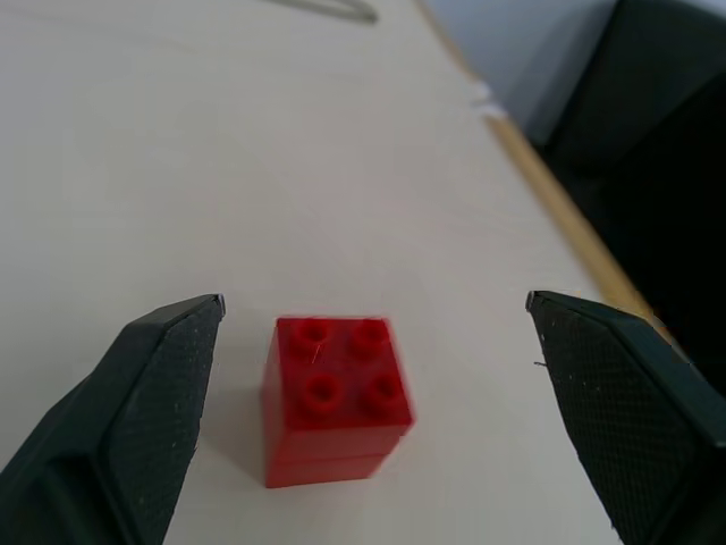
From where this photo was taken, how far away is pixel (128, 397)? 6.1 centimetres
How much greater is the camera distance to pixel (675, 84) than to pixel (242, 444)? 65.8 centimetres
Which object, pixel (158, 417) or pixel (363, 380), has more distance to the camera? Pixel (363, 380)
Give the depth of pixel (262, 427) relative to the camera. 13.5 centimetres
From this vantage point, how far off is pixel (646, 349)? 6.8 centimetres
